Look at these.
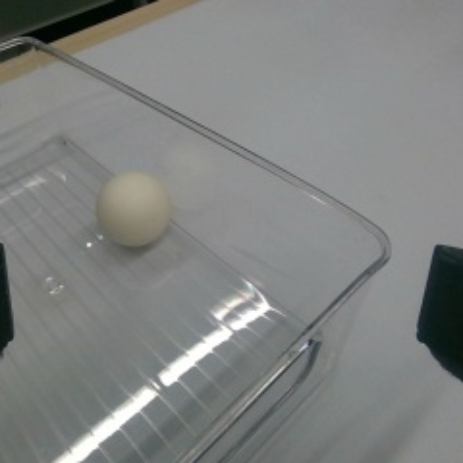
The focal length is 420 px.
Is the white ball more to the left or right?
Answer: Left.
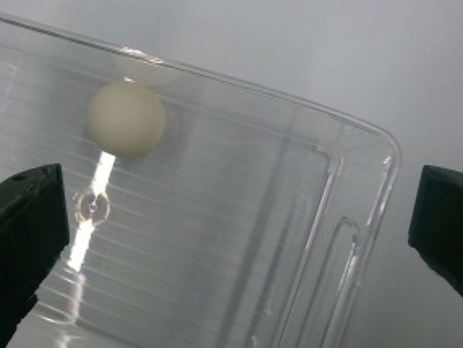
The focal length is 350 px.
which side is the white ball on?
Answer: Left.
